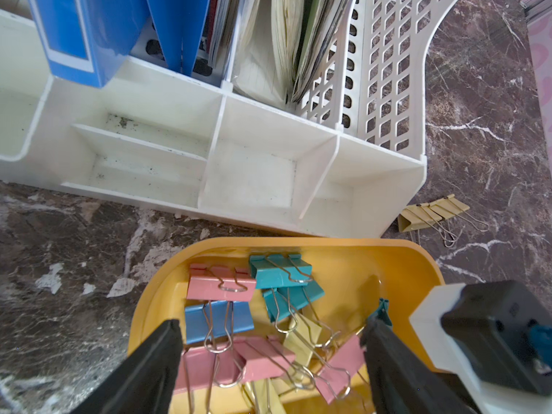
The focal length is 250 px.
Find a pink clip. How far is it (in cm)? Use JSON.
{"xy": [215, 283], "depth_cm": 18.4}
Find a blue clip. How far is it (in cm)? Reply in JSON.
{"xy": [276, 271], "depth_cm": 20.5}
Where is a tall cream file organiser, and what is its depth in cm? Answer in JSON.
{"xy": [259, 183], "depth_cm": 21.0}
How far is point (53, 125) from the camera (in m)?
0.123
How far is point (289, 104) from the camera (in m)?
0.251
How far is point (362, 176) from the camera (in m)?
0.238
